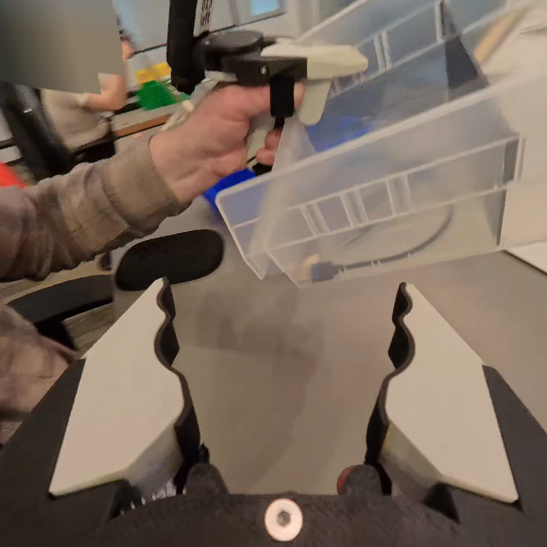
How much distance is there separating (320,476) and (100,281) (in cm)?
51.9

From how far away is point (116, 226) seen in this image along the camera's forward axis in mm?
406

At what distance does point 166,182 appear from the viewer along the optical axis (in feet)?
1.227

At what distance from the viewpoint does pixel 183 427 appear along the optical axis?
6.7cm

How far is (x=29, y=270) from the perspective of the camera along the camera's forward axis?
421 millimetres

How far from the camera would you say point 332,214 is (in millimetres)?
178

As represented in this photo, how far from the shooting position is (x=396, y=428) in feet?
0.209

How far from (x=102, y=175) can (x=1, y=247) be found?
150mm

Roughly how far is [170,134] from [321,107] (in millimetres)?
162

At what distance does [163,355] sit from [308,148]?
0.306 meters

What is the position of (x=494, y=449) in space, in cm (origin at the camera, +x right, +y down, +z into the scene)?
(4.6, 3.7, 5.9)

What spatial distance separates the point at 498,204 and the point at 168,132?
32.3 centimetres

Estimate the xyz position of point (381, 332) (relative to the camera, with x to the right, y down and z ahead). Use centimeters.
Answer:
(12.7, 7.2, 35.2)

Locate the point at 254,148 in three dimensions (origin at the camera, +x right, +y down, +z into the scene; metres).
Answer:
(-0.020, -0.133, 0.358)

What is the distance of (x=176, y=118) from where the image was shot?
150.9cm

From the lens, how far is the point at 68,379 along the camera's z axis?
7.9 centimetres

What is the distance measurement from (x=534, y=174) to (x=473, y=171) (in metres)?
0.026

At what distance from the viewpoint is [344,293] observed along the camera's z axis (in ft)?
1.347
